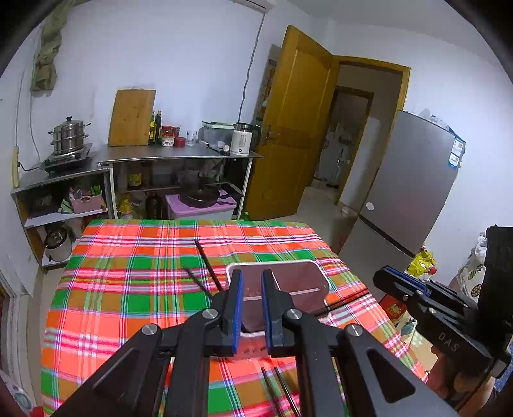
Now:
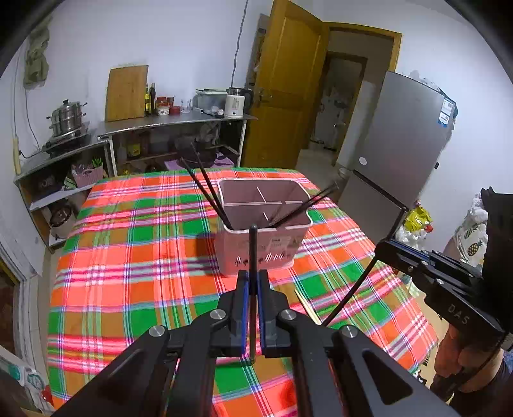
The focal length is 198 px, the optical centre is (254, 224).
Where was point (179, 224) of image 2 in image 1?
[179, 296]
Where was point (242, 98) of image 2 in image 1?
[249, 135]
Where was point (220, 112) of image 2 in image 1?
[226, 148]
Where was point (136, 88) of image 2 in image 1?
[142, 114]
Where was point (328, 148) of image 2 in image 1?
[330, 186]
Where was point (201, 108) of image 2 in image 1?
[206, 141]
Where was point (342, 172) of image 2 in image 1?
[345, 211]
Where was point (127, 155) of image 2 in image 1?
[127, 184]
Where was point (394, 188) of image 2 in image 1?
[400, 235]
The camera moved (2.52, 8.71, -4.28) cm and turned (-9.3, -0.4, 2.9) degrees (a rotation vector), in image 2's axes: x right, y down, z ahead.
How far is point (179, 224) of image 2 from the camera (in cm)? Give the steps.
Same point in image 1: (179, 296)
Lens distortion: too large to triangulate
Estimated depth: about 40.0 cm
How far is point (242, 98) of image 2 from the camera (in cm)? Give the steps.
Same point in image 1: (249, 135)
Lens distortion: too large to triangulate
Estimated depth: about 123.1 cm
